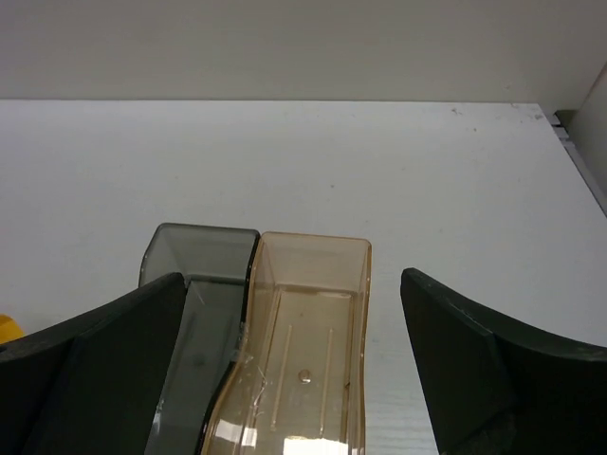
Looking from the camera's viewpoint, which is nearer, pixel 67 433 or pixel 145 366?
pixel 67 433

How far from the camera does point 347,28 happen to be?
1.461ft

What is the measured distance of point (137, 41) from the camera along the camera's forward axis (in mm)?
475

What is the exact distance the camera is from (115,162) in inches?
17.16

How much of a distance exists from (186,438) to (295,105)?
404mm

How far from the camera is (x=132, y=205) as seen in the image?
15.28 inches

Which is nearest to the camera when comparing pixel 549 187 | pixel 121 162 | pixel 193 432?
pixel 193 432

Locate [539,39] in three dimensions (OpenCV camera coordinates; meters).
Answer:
(0.276, -0.226, 0.437)

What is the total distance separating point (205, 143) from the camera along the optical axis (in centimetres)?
45.3

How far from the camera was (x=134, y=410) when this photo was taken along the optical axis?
106mm

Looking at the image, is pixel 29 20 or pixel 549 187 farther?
pixel 29 20

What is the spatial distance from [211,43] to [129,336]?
45.7 centimetres

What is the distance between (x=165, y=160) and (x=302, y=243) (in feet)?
0.792

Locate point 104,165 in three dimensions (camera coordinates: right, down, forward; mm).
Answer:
(-234, -76, 434)

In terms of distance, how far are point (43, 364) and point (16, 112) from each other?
604mm

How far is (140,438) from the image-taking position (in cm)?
11.0

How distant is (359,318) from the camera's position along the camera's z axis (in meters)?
0.290
